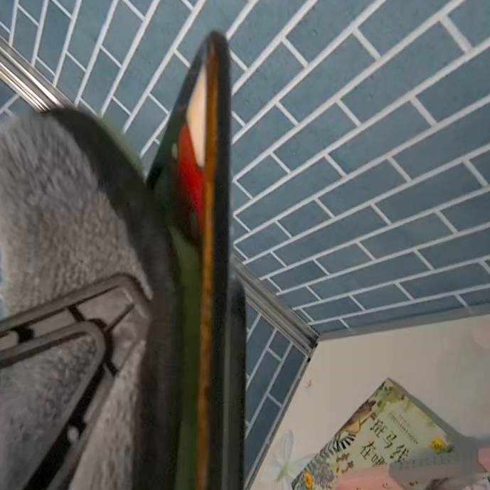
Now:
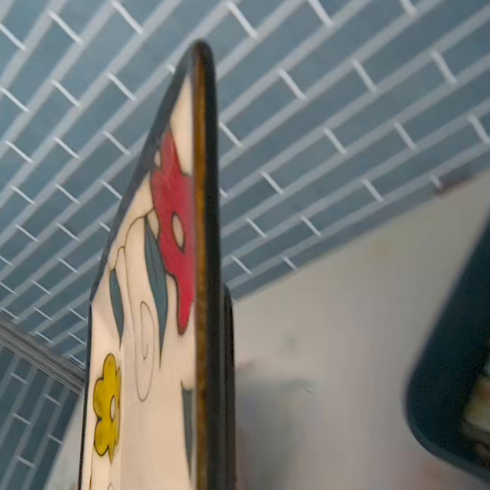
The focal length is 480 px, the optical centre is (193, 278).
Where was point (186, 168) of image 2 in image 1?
moved
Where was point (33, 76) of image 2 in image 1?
out of view
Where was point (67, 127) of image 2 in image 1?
[379, 17]
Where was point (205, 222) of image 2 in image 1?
moved
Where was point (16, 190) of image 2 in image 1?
[279, 110]
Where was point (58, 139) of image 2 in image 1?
[359, 36]
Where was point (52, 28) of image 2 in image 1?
out of view
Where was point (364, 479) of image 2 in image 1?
out of view
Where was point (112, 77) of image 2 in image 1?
out of view
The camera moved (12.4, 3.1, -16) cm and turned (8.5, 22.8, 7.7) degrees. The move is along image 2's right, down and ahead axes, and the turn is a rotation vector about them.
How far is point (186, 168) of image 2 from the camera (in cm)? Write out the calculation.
In image 1: it moved, so can't triangulate
Depth by eye ~ 9.9 cm
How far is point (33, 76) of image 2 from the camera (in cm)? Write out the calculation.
In image 1: out of view, so can't triangulate
Depth by eye ~ 59.1 cm
